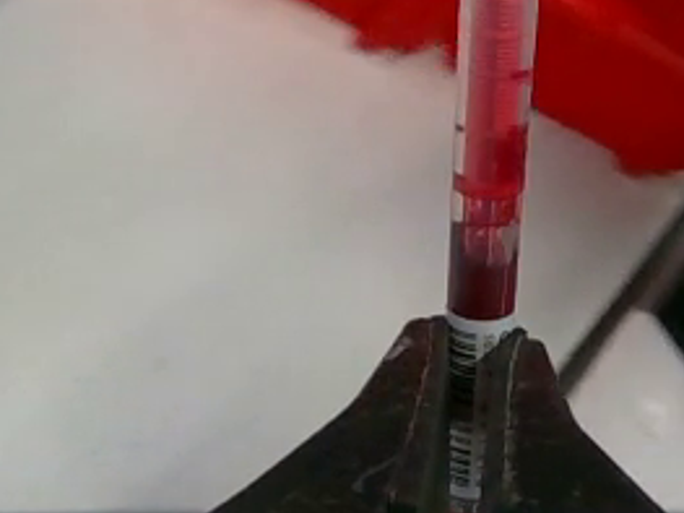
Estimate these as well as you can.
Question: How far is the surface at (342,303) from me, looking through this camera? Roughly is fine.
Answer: 0.38 metres.

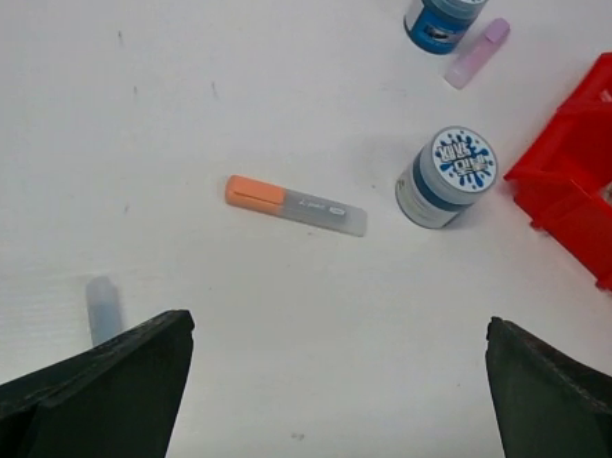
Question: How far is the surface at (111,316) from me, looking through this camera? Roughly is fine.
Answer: 0.38 metres.

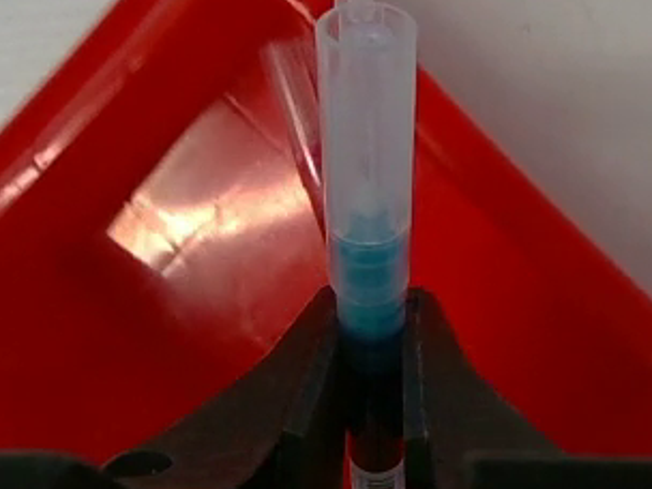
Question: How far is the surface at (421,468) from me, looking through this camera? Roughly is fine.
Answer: 0.08 metres.

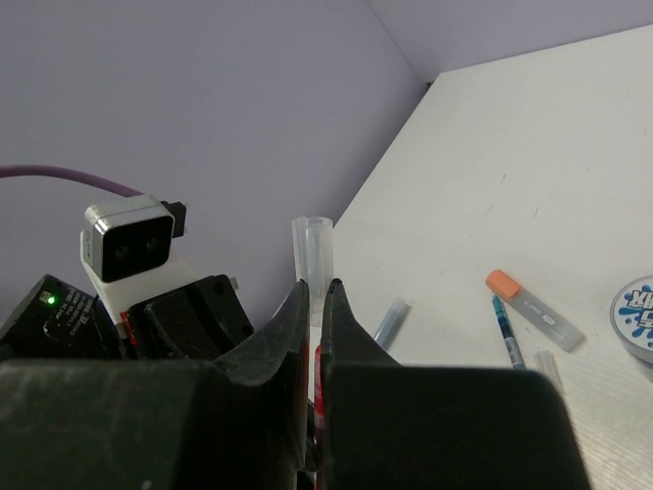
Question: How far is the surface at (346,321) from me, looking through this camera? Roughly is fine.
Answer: 0.10 metres.

